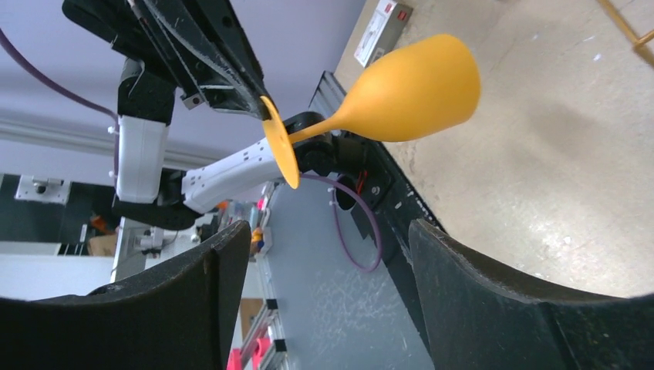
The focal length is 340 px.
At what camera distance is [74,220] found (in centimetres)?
102.2

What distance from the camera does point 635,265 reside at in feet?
0.83

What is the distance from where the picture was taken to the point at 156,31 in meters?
0.26

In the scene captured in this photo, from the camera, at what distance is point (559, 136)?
0.31m

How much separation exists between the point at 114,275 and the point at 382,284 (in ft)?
3.03

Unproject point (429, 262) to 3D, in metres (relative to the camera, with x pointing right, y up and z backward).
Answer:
(0.034, -0.026, -0.120)

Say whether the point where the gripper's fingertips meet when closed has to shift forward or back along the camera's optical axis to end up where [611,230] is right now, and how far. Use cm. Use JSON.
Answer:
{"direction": "forward", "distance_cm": 12.0}

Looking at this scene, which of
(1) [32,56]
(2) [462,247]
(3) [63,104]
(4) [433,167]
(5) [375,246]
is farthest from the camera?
(3) [63,104]

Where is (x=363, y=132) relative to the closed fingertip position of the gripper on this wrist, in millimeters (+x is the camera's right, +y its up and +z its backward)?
(26, 62, -122)

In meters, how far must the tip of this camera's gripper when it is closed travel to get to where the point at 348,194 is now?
0.47

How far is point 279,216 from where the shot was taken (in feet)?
2.97

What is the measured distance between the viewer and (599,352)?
48 mm

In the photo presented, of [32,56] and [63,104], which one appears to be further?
[63,104]

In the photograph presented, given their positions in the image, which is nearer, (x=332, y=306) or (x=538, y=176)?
(x=538, y=176)

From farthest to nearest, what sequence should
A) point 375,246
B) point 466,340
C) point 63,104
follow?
1. point 63,104
2. point 375,246
3. point 466,340

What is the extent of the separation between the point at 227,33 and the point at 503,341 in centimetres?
27.0

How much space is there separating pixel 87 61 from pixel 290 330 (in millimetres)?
682

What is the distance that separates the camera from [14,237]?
94.5 centimetres

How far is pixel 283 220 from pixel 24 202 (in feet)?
2.55

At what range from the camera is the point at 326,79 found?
0.76 meters

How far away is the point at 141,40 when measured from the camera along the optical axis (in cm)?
33.3

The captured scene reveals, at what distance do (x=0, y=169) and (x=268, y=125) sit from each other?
0.96m

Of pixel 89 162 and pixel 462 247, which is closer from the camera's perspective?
pixel 462 247

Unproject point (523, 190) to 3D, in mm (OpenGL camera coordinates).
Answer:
(193, 0, -339)

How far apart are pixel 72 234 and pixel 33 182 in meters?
0.18

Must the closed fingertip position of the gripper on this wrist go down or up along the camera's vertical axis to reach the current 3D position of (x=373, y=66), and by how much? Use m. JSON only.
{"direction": "up", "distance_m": 0.114}

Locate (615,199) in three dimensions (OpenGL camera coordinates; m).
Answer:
(0.231, -0.007, -0.271)
